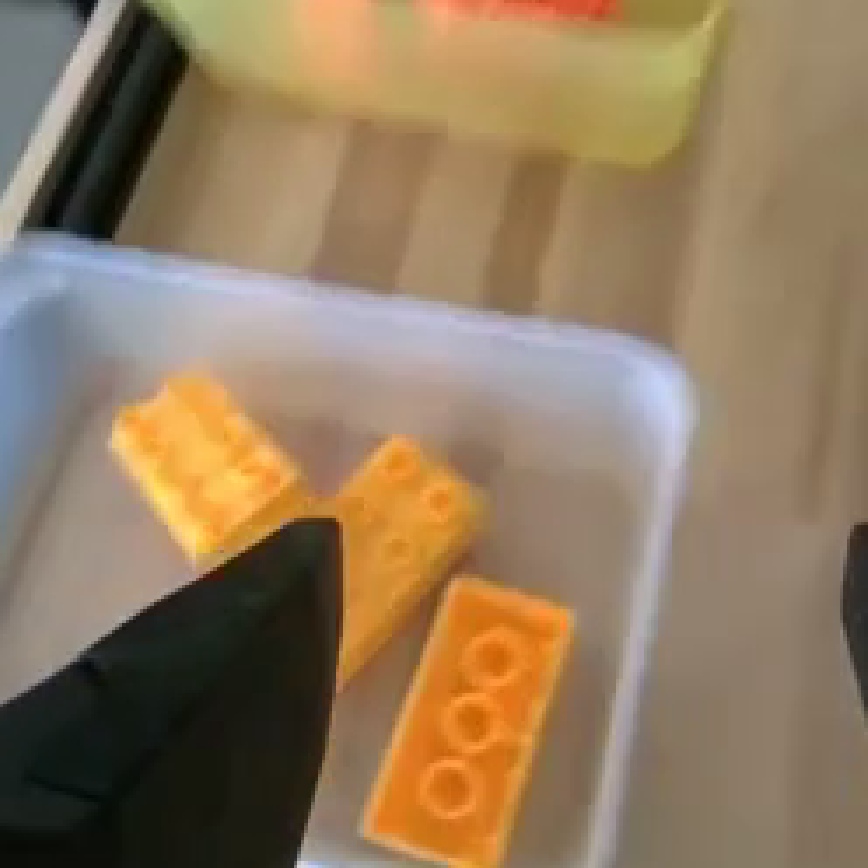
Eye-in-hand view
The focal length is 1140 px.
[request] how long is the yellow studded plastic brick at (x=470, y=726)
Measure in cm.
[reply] 6.5 centimetres
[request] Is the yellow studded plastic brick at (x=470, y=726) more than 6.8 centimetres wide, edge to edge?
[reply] no
